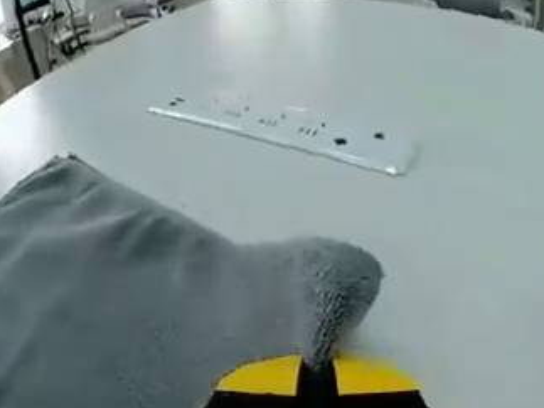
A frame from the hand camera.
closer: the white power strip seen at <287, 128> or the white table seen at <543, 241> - the white table
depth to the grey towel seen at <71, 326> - 7.1 inches
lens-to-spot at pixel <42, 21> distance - 68.7 inches
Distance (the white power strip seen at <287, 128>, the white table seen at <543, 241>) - 8.9 inches
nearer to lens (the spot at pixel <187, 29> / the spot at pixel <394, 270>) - the spot at pixel <394, 270>
